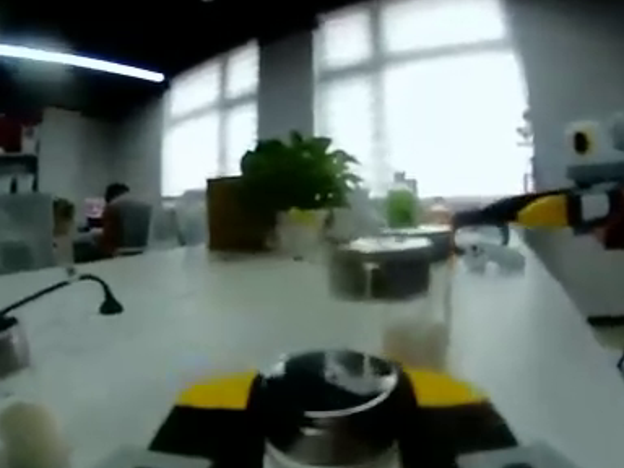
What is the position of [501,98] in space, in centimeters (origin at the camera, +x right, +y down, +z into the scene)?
(135.1, -97.6, 202.7)

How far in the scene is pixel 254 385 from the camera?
0.10 meters

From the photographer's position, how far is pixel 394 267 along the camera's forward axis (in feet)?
0.50

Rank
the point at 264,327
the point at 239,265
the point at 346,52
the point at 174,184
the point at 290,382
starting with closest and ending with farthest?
the point at 290,382, the point at 264,327, the point at 239,265, the point at 346,52, the point at 174,184

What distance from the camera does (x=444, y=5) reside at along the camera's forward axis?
6.952 ft

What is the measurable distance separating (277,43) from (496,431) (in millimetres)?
3486

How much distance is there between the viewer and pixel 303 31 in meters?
2.80

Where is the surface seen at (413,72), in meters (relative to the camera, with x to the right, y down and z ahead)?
(0.778, -1.260, 2.347)

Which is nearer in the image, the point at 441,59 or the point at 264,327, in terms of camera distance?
the point at 264,327

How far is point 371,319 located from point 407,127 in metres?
2.33

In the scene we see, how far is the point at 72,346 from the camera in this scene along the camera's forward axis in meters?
0.29

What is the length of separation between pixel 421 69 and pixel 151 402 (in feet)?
8.86

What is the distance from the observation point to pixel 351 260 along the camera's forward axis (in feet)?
0.52

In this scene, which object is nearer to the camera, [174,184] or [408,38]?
[408,38]

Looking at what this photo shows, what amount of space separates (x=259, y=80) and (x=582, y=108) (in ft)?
9.42

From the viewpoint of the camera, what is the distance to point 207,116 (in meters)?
3.57

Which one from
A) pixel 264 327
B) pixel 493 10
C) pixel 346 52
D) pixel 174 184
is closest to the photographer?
pixel 264 327

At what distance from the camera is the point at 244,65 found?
323.0 centimetres

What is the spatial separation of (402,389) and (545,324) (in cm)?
32.2

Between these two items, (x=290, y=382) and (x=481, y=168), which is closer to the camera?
(x=290, y=382)

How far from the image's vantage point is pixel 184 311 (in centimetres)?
45.6

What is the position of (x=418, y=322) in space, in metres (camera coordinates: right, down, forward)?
(0.053, 0.045, 0.161)

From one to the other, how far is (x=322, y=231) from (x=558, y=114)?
206.5cm
